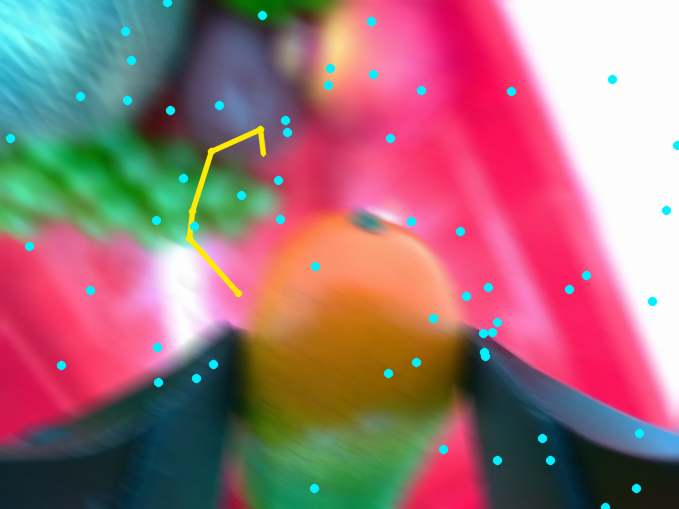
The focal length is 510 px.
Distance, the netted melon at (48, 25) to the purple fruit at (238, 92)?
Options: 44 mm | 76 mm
76 mm
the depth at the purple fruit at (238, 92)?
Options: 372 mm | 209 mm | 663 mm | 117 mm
209 mm
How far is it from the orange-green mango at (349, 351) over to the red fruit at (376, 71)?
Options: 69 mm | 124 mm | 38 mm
124 mm
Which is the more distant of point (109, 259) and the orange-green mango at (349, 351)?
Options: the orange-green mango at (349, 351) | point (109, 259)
point (109, 259)
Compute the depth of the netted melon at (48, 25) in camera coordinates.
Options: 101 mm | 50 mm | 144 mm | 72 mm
144 mm
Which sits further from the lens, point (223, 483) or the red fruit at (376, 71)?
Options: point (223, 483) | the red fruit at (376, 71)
the red fruit at (376, 71)
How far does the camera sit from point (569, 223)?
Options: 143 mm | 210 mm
210 mm
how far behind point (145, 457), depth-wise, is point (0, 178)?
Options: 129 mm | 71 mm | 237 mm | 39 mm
129 mm
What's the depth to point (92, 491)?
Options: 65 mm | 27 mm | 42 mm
65 mm
